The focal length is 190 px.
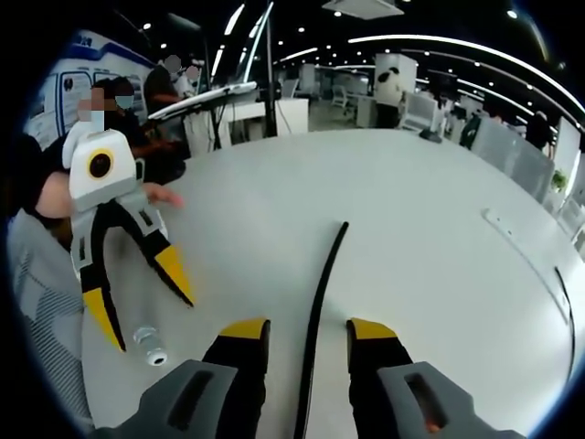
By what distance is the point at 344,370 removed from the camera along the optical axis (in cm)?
9.7

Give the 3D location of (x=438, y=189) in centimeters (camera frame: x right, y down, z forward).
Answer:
(23.7, -6.5, 26.7)

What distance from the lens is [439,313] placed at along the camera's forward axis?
11.8cm

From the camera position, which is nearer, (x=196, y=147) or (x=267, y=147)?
(x=267, y=147)

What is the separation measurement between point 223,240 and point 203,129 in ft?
4.985

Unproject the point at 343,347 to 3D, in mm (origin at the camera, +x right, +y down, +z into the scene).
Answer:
(29, 80, 110)

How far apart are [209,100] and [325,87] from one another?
5.081m

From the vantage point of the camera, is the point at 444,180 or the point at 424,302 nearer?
the point at 424,302

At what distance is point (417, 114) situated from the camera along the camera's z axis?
1.816 meters

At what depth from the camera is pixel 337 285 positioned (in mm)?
148

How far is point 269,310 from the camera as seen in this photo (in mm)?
133

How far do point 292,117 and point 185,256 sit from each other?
5.816 feet

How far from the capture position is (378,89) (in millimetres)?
2483

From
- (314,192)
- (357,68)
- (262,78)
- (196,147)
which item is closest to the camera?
(314,192)

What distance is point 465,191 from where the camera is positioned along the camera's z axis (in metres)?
0.271

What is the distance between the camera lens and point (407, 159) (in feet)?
1.191

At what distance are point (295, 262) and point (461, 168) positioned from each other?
50.9 centimetres
